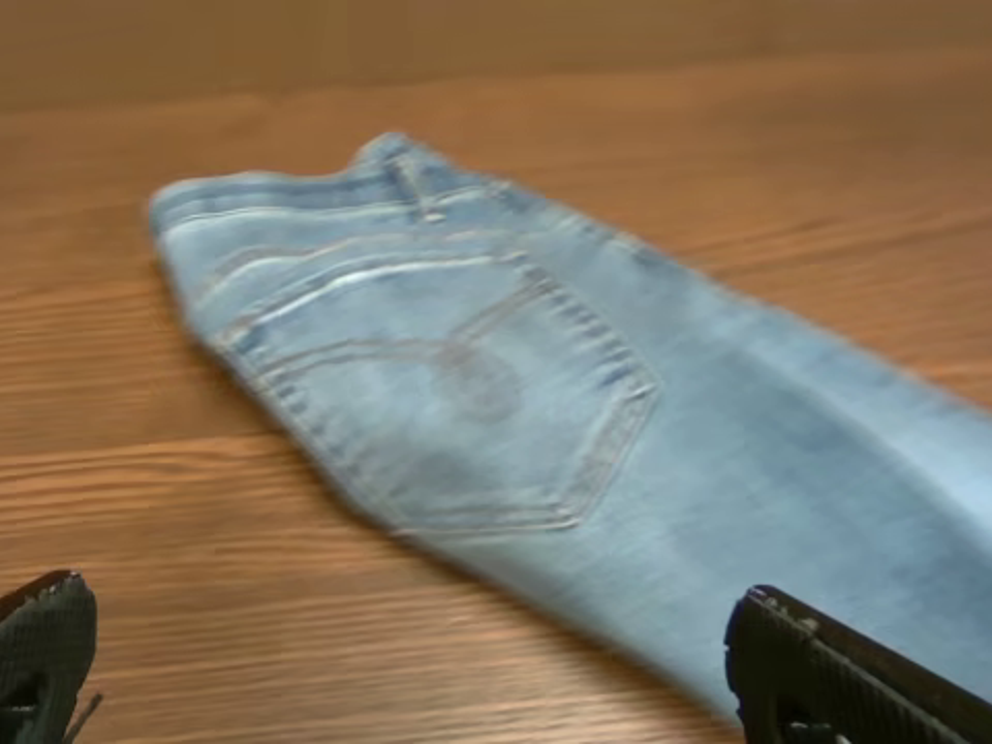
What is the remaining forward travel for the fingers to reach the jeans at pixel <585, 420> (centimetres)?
12.4 centimetres along the approach axis.
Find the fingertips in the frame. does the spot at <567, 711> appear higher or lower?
The spot at <567, 711> is lower in the frame.
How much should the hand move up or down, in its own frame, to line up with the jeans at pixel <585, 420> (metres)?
For the arm to point straight at the jeans at pixel <585, 420>, its up/down shift in the gripper's frame is 0.041 metres down.
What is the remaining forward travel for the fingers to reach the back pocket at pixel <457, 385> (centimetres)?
14.1 centimetres along the approach axis.
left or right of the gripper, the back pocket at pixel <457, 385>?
Right, judging by the image.
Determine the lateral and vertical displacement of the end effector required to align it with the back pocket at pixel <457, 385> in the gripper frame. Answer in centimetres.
Move the gripper 1.5 centimetres to the right and 3.7 centimetres down.
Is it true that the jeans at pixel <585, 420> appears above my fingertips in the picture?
Yes.
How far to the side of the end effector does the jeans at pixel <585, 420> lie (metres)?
About 0.057 metres to the right.
